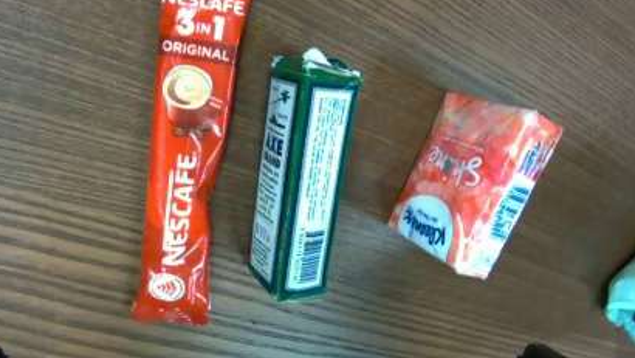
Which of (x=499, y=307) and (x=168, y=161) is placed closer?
(x=168, y=161)

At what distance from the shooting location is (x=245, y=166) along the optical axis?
8.57 inches

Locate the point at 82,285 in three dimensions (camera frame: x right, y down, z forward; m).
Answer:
(-0.098, 0.045, 0.200)

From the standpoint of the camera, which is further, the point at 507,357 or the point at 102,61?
the point at 507,357

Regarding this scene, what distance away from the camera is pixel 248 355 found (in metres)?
0.251

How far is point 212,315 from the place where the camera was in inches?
9.20

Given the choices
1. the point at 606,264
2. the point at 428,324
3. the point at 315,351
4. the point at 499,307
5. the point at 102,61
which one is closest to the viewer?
the point at 102,61

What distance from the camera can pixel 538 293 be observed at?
34.0 cm

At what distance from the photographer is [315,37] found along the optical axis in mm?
214

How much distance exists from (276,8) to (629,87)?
0.228 meters

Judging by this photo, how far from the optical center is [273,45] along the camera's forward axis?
207 millimetres

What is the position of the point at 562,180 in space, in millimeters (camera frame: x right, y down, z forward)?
(145, 1, 314)

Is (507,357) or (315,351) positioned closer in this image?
(315,351)

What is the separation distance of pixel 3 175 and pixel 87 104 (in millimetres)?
41

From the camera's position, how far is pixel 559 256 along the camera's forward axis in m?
0.337

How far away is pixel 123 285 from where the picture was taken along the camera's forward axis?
20.9 centimetres

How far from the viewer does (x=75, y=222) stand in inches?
7.53

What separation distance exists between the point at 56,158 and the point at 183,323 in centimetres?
9.5

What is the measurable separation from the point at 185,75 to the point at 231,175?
50mm

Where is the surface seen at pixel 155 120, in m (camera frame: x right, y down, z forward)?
(-0.062, -0.023, 0.188)

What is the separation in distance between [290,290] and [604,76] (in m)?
0.222

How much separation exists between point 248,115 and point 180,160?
0.037m

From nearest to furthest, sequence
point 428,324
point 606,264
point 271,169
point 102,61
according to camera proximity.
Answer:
point 102,61
point 271,169
point 428,324
point 606,264
